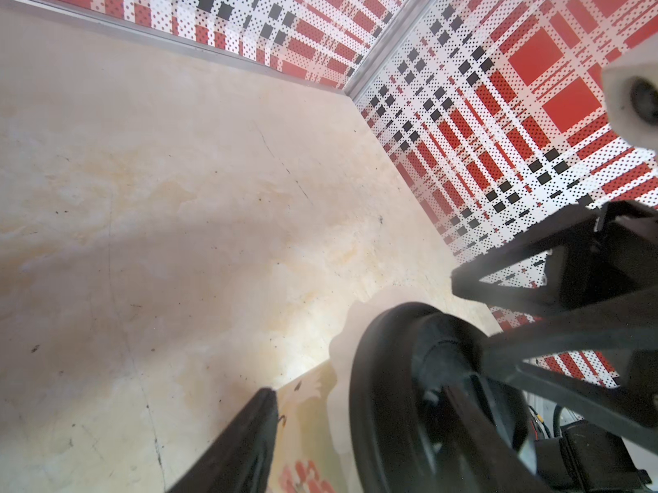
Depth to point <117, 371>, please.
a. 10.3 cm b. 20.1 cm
b
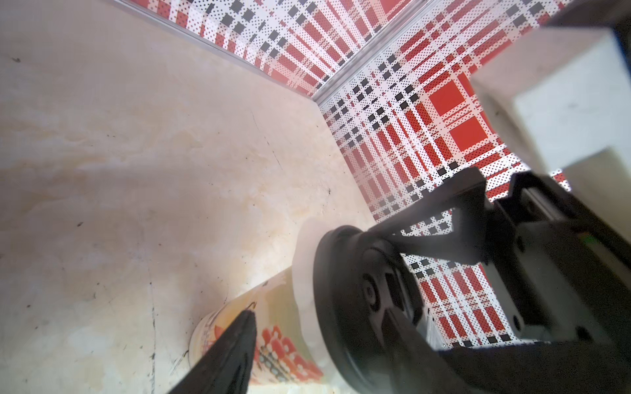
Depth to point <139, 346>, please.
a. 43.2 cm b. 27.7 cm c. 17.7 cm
c
